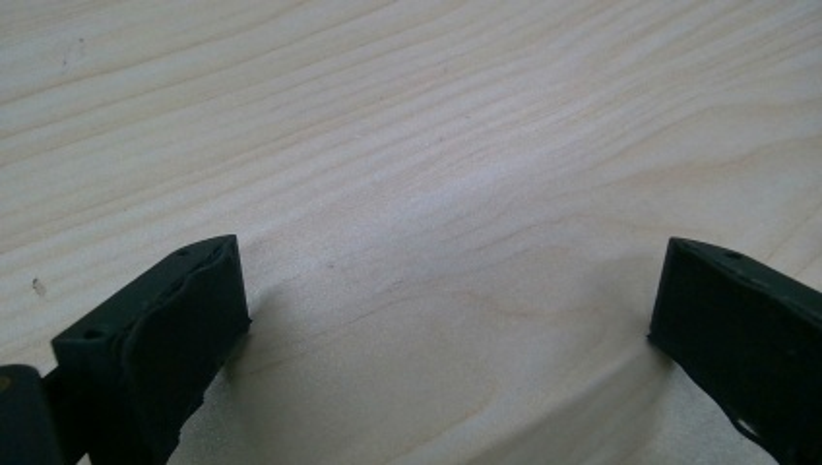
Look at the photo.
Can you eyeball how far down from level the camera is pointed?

roughly 64 degrees

